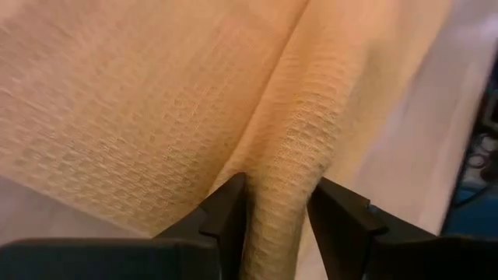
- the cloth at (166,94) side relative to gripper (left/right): left
